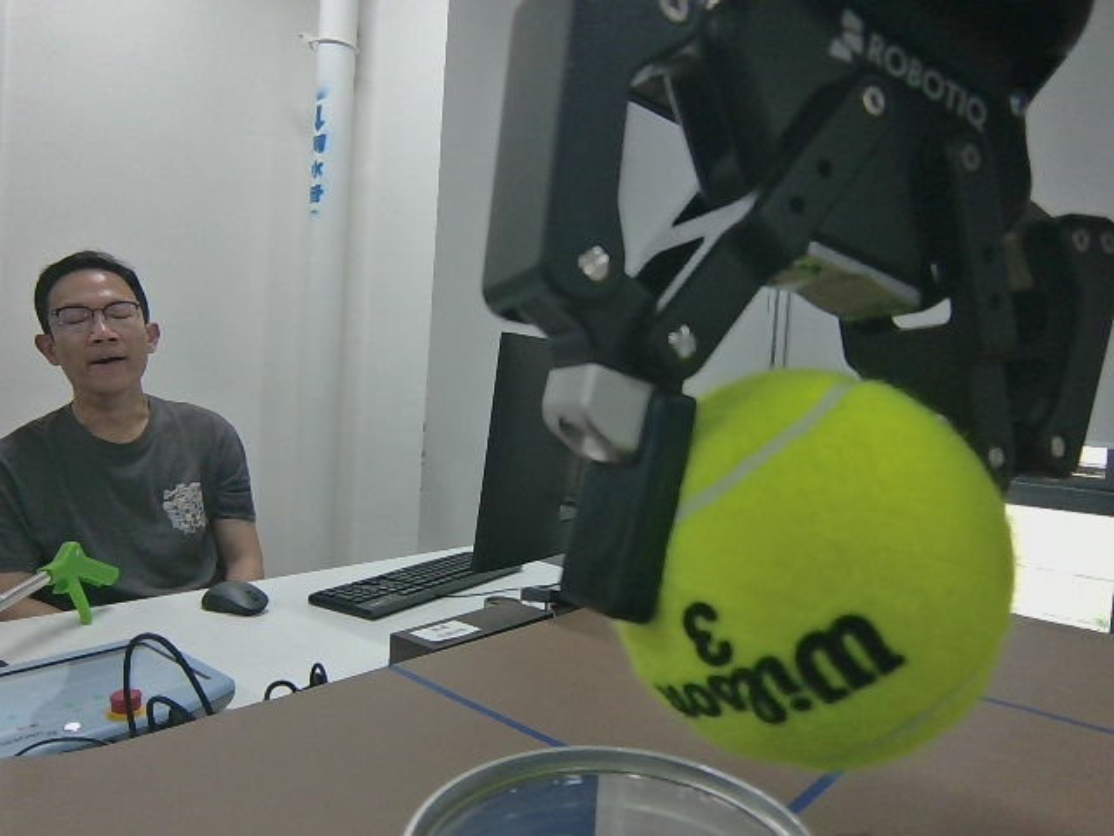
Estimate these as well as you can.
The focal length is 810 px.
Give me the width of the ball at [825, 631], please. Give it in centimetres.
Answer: 5.7
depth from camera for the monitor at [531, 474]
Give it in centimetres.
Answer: 112.9
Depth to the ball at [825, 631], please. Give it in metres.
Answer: 0.127
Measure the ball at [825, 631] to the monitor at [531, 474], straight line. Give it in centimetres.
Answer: 100.6
